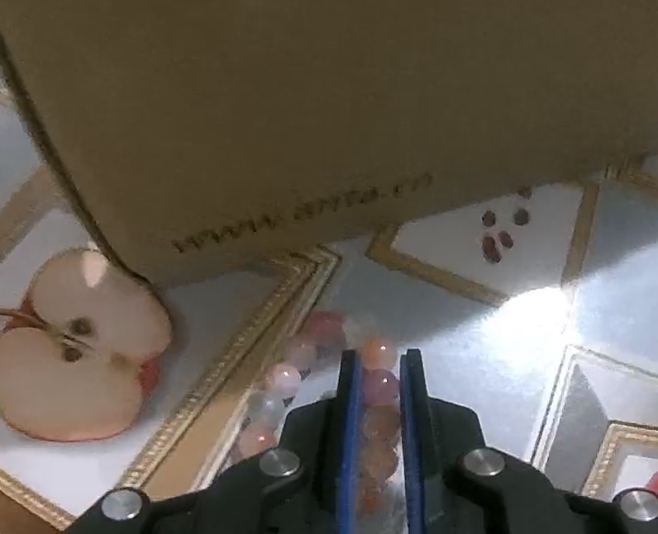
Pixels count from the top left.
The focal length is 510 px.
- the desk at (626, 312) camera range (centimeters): 15
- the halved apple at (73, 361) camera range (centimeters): 14
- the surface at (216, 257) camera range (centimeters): 15
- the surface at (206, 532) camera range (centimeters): 6
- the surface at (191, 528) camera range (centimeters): 7
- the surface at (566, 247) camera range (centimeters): 16
